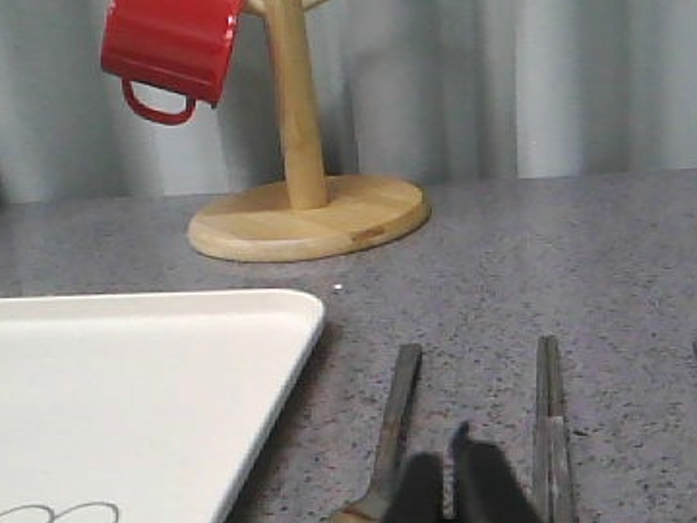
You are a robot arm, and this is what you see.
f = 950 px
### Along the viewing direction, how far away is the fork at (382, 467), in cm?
32.2 centimetres, roughly.

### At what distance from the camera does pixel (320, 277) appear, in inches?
20.3 inches or so.

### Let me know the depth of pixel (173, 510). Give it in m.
About 0.318 metres from the camera.

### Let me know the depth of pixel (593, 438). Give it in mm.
It's roughly 330 millimetres from the lens.

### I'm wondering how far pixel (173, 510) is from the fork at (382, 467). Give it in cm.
approx 6.9 centimetres

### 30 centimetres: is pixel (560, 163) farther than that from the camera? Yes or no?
yes

